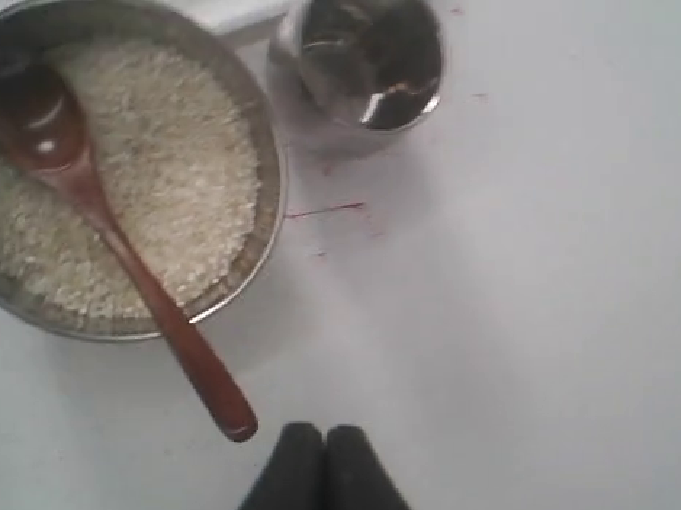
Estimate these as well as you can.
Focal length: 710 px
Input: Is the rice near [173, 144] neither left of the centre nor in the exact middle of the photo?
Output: no
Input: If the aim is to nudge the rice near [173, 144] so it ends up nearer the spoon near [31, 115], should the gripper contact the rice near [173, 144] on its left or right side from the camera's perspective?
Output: right
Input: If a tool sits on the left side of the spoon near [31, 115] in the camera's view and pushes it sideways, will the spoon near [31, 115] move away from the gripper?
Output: no
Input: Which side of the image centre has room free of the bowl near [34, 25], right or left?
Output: right
